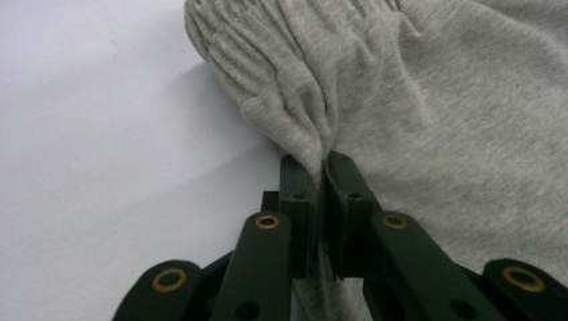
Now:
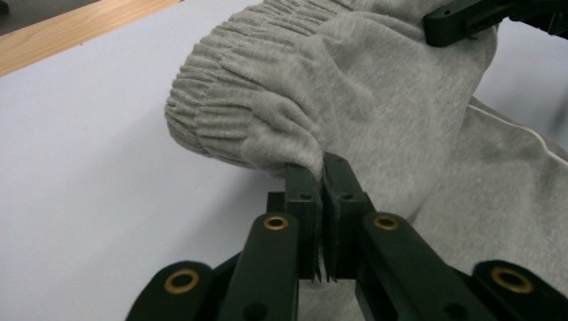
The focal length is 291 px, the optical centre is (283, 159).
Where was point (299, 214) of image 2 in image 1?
on the gripper
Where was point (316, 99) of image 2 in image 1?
moved
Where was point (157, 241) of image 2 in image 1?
hidden
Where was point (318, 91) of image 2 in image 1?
moved
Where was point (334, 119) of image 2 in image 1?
moved
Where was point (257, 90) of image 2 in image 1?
moved
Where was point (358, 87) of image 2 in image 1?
moved
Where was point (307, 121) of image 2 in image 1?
moved
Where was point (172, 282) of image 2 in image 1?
on the gripper
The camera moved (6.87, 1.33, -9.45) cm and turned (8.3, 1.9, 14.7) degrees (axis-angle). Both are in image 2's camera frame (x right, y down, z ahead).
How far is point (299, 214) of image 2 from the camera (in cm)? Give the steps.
Match in image 1: it moves with the camera, so can't triangulate
Depth ≈ 7.8 cm
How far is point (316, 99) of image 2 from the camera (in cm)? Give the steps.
Match in image 1: it moved, so can't triangulate
Depth ≈ 11.3 cm
